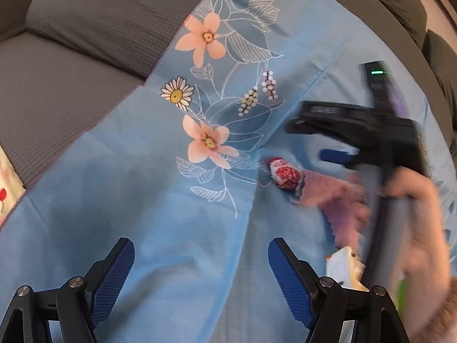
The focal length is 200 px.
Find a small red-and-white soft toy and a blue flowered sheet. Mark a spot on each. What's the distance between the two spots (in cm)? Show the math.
Small red-and-white soft toy: at (284, 175), depth ~ 29.7 cm
Blue flowered sheet: at (171, 210), depth ~ 23.1 cm
Gap in the image plane ~ 16.7 cm
Depth gap = 29.7 - 23.1 = 6.6 cm
Total distance = sqrt(gap in the image plane**2 + depth gap**2) = sqrt(16.7**2 + 6.6**2) = 18.0 cm
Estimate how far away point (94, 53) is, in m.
0.298
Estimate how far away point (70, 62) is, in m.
0.281
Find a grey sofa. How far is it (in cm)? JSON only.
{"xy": [78, 41], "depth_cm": 28.4}
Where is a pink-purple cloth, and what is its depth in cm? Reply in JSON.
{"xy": [334, 200], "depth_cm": 30.8}
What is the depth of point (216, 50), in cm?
27.1
